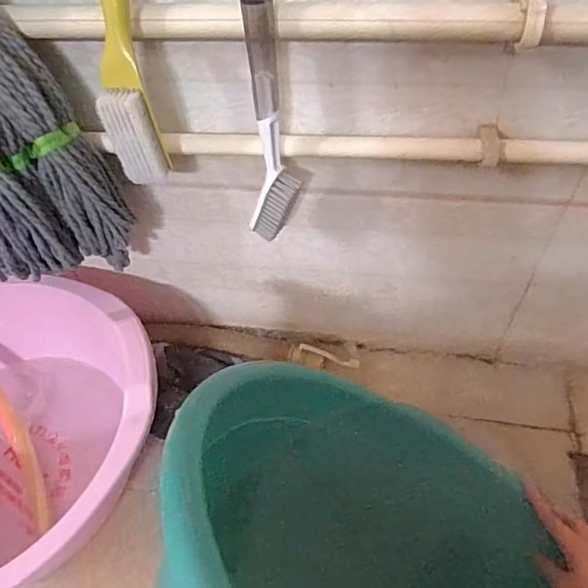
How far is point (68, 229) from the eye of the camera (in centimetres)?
49.9

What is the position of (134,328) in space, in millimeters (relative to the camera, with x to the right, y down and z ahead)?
(-183, 38, 579)

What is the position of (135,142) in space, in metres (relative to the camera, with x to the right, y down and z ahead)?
(-0.133, -0.127, 0.419)

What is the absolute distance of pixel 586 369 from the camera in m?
0.71

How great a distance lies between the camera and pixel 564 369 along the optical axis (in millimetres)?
713

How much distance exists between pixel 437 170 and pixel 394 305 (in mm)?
224

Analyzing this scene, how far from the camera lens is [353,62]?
1.408 ft

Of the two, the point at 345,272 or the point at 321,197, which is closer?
the point at 321,197

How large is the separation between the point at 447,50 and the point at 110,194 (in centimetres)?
32.9

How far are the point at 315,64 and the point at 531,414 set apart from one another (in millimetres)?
554

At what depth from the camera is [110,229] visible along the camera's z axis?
50.5cm

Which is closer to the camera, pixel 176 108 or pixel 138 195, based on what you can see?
pixel 176 108

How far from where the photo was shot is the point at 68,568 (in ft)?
1.91

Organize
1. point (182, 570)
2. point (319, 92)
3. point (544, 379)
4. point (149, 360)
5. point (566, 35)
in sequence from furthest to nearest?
1. point (544, 379)
2. point (149, 360)
3. point (319, 92)
4. point (566, 35)
5. point (182, 570)

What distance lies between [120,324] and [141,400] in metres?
0.10

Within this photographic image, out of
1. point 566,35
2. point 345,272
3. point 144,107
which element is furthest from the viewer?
point 345,272

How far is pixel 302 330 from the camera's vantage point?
746 millimetres

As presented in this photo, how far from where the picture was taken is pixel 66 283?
0.60 meters

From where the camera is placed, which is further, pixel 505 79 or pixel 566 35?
pixel 505 79

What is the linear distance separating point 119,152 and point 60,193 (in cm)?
7.9

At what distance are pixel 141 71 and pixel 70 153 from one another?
10.1 cm

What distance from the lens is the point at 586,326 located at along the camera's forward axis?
2.204 feet

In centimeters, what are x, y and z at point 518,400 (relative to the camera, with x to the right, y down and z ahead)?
(31.2, 14.7, 72.1)
